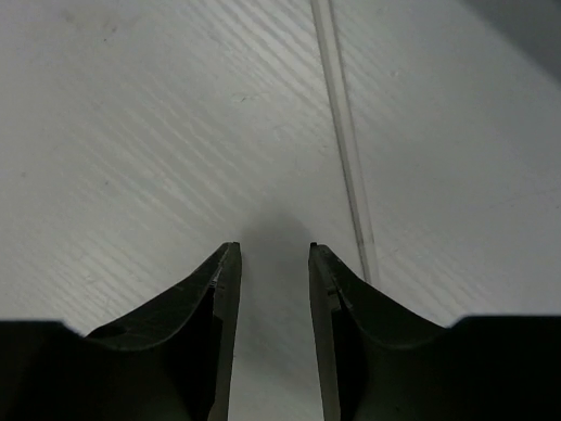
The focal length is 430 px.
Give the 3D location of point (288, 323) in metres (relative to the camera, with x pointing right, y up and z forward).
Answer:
(0.003, -0.042, 0.161)

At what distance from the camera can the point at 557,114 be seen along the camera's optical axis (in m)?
0.156

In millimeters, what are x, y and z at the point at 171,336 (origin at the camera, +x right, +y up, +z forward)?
(-17, -20, 68)

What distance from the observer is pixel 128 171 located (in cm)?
15.5

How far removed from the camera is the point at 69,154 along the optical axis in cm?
15.4

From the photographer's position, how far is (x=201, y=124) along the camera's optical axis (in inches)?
6.06

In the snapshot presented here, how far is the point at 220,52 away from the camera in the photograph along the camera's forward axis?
15.2 centimetres

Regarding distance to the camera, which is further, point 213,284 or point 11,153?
point 11,153

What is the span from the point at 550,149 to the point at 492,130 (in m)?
0.023

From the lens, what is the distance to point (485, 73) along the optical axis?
154mm

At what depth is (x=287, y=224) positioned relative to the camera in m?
0.158

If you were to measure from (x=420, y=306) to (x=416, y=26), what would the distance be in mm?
103

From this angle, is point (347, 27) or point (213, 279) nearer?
point (213, 279)

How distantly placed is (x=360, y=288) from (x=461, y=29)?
0.358ft

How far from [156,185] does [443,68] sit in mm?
113

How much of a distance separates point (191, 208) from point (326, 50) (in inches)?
2.97

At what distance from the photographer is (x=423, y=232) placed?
15.9 centimetres

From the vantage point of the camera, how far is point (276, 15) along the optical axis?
0.496 ft

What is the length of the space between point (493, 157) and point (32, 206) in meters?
0.171

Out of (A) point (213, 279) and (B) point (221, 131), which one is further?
(B) point (221, 131)

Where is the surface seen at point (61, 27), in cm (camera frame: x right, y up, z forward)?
(-8.0, 6.7, 15.0)
